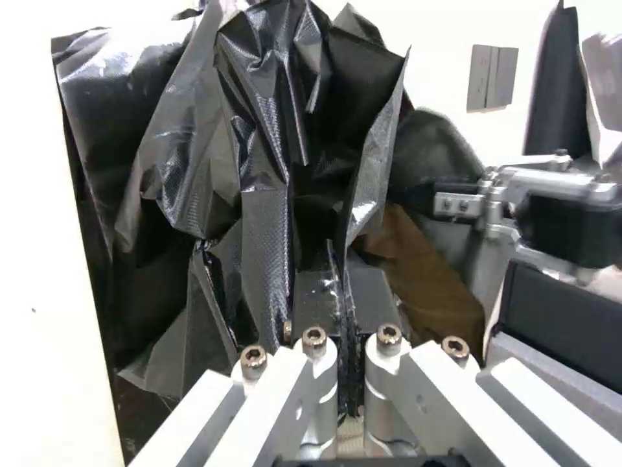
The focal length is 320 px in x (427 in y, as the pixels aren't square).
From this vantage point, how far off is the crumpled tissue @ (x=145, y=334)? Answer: can't see any crumpled tissue
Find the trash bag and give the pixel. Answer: (x=258, y=150)
